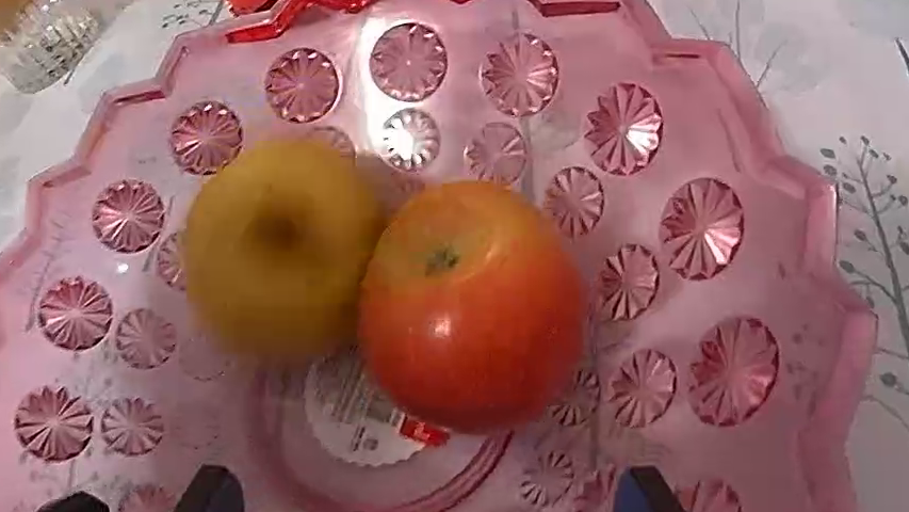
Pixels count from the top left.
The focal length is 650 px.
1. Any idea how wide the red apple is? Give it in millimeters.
approx. 62 millimetres
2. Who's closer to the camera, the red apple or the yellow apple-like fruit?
the red apple
